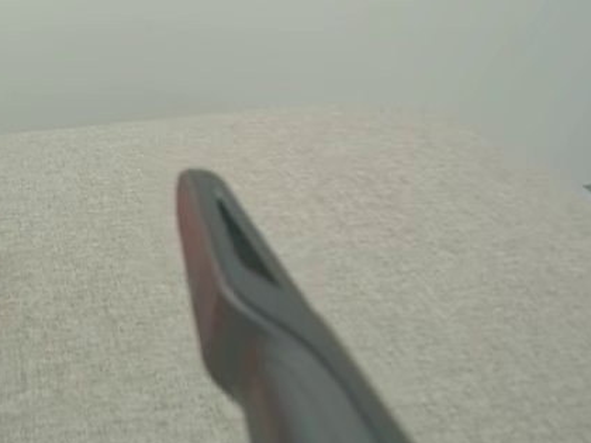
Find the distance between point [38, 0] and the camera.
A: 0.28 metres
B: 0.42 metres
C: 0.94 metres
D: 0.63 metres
D
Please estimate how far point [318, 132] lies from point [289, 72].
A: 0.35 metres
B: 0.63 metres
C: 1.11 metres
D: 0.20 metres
A
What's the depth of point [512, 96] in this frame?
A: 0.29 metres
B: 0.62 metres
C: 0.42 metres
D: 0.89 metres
D
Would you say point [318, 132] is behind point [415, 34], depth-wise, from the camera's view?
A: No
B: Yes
A
